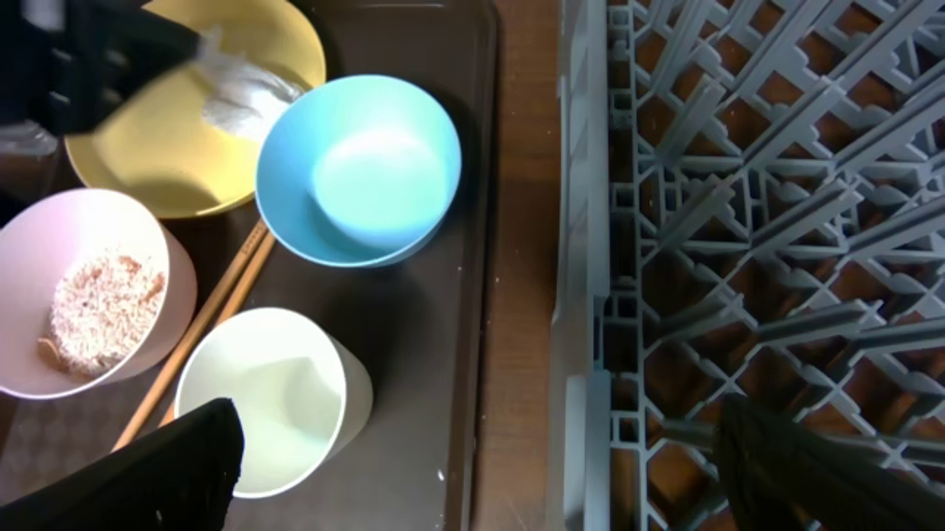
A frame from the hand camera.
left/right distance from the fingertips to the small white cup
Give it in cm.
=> left: 10.6 cm
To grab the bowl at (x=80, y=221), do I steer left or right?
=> left
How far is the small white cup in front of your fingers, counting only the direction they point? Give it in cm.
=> roughly 13.5 cm
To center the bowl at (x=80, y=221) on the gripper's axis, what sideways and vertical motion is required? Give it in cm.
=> left: 23.5 cm, down: 2.5 cm
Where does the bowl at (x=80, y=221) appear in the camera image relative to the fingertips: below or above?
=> above
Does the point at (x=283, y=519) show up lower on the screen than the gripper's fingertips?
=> yes
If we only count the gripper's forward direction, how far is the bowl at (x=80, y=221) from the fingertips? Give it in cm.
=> roughly 19.7 cm
